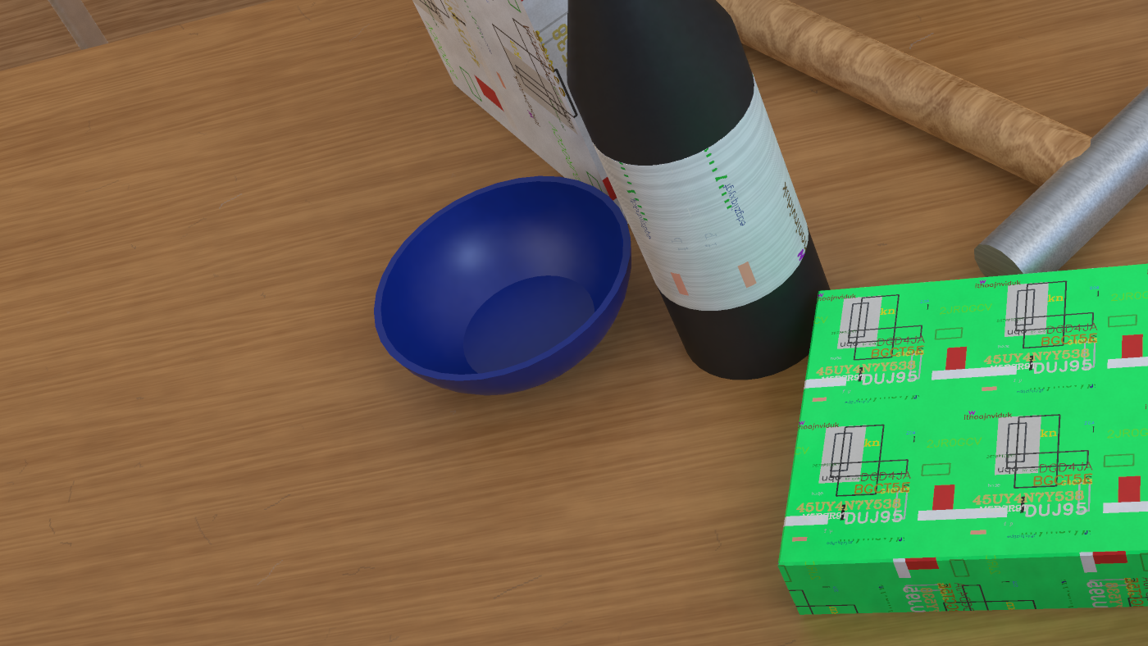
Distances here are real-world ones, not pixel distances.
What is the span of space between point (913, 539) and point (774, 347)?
12.0 cm

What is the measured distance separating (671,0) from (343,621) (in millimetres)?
262

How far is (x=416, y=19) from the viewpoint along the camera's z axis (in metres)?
0.999

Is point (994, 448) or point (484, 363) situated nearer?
point (994, 448)

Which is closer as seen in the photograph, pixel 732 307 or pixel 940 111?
pixel 732 307

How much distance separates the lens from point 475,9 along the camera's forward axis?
0.833m

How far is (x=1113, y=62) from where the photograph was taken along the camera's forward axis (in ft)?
2.695

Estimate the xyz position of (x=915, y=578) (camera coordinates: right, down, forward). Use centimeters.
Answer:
(11.0, 8.2, 66.6)

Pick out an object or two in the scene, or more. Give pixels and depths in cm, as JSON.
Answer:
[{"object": "bowl", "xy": [506, 285], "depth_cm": 84.6}]

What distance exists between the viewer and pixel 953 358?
2.322 feet

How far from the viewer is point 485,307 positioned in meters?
0.842

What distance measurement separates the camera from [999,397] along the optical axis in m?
0.690

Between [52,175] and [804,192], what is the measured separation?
39.4 cm

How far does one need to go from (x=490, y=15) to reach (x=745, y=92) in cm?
15.8

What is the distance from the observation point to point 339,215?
0.919 m

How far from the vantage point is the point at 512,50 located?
2.702 feet

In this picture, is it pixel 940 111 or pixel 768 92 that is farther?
pixel 768 92

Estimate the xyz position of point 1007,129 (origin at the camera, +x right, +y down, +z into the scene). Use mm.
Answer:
(164, -73, 781)
